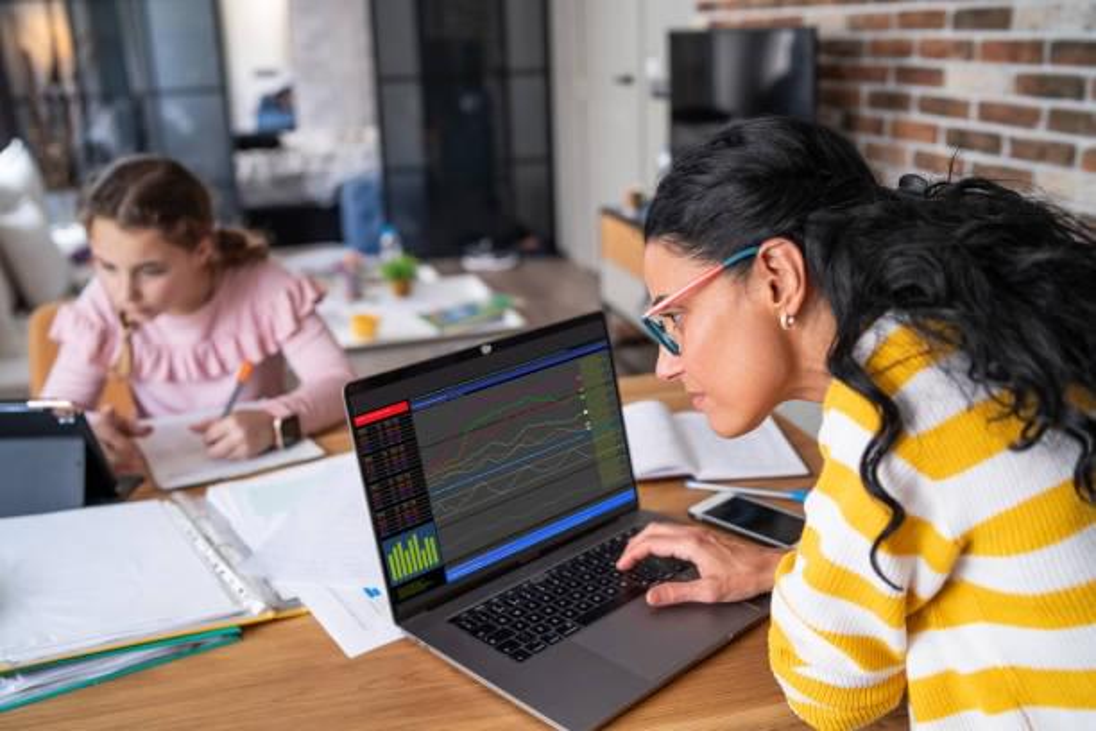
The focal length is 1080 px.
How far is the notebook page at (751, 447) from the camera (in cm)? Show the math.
Edges: (675, 414), (808, 474)
Actual size ≈ 20.2 cm
Size in the image = √((808 − 675)² + (474 − 414)²) = 146 px
Distance from the camera = focal length × actual size ÷ size in the image = 1080 × 20.2 ÷ 146 = 149.4 cm
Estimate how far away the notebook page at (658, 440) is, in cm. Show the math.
Edges: (651, 399), (665, 479)
Actual size ≈ 11.1 cm
Size in the image = √((665 − 651)² + (479 − 399)²) = 81 px
Distance from the camera = focal length × actual size ÷ size in the image = 1080 × 11.1 ÷ 81 = 148.0 cm
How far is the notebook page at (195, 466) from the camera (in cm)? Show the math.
Edges: (148, 473), (313, 440)
Actual size ≈ 24.0 cm
Size in the image = √((313 − 148)² + (473 − 440)²) = 168 px
Distance from the camera = focal length × actual size ÷ size in the image = 1080 × 24.0 ÷ 168 = 154.3 cm
